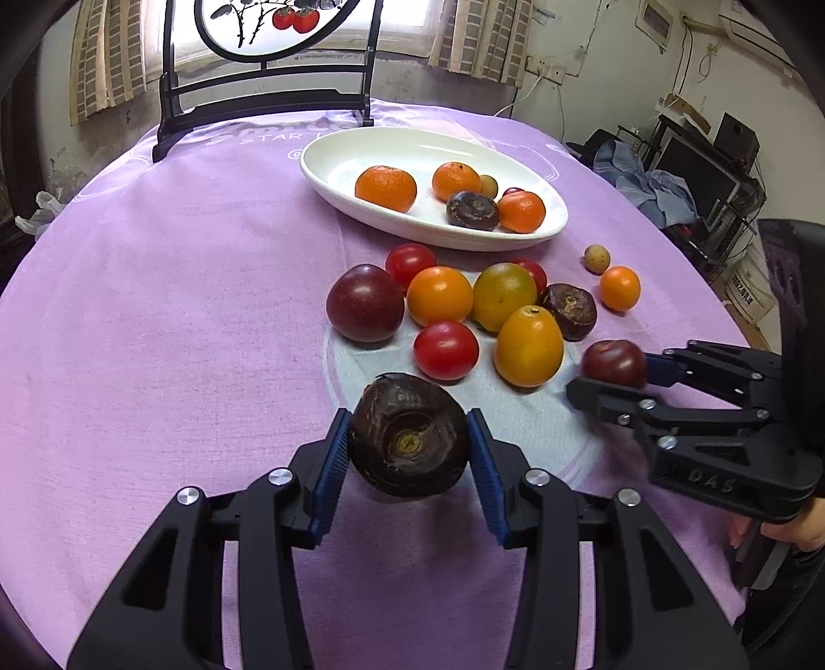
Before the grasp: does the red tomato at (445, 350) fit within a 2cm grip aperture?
no

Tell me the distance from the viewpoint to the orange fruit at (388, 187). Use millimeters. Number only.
203

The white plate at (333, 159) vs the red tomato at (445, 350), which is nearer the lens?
red tomato

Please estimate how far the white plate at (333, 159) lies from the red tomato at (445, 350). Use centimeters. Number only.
24.6

